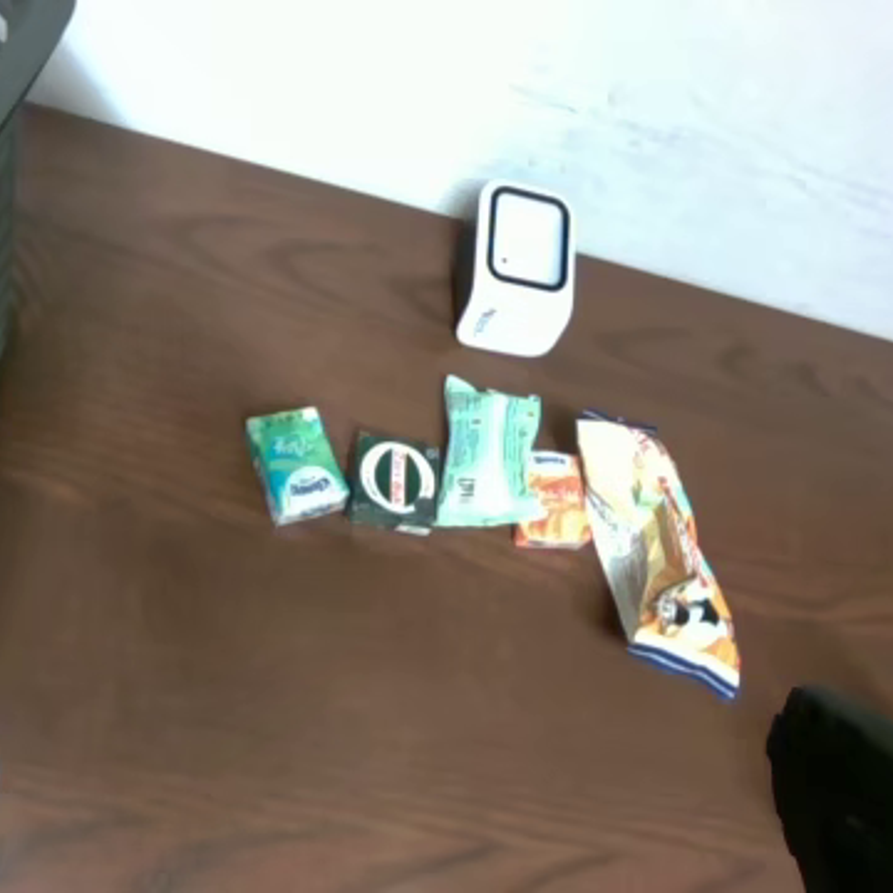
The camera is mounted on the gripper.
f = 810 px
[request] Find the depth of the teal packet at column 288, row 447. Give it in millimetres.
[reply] 556
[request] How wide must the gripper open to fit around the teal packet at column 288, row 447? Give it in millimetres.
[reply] 51
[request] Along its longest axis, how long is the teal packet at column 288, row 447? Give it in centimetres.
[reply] 7.8
